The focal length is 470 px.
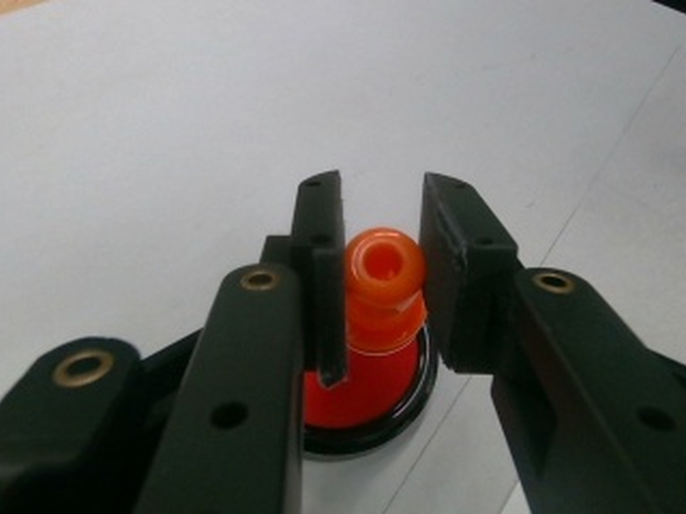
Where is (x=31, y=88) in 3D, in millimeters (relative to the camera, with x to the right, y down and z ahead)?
(-145, -78, 217)

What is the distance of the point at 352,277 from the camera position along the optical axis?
100mm

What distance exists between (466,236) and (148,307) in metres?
0.120

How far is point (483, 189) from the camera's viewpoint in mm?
215

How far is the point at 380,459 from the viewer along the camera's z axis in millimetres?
140

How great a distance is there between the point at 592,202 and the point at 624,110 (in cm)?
9.1

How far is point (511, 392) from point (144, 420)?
0.057 meters

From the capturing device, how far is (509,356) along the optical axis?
78 mm

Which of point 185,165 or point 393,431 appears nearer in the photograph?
point 393,431

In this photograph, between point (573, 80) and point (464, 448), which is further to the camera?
point (573, 80)

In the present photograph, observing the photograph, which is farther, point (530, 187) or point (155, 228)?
point (530, 187)

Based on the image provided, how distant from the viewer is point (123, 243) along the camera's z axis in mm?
173

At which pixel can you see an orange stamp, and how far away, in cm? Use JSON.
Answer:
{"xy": [382, 281], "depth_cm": 10.0}

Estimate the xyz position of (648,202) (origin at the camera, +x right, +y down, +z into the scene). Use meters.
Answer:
(0.150, -0.027, 0.224)

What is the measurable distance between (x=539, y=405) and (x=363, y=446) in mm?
70

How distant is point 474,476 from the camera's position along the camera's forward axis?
0.140m

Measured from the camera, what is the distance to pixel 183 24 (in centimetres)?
26.3

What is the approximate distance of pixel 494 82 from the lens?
26.9 cm
